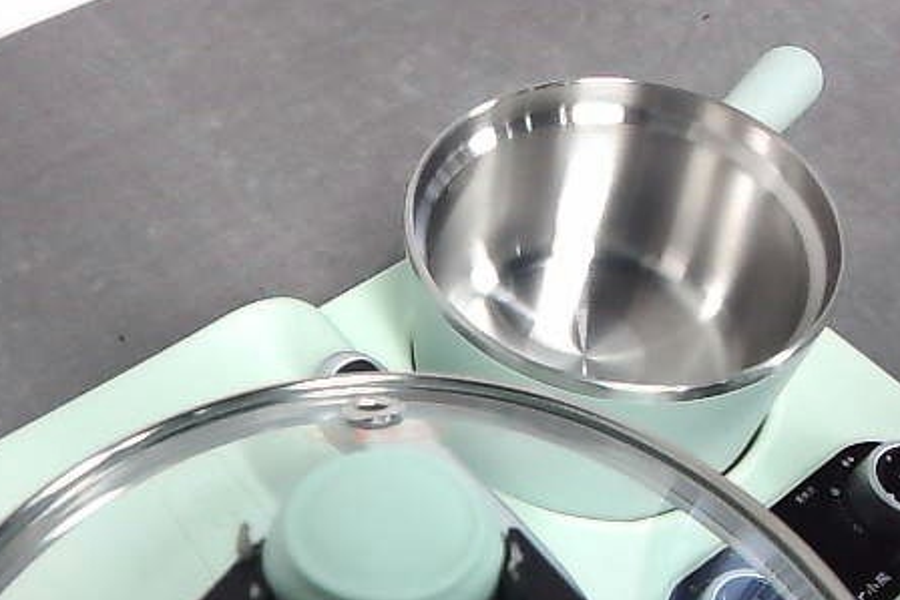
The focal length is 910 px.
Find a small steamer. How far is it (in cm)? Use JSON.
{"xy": [623, 267], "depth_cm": 38.9}
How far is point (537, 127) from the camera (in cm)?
35.8
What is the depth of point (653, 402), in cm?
28.7
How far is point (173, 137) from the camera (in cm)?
57.2
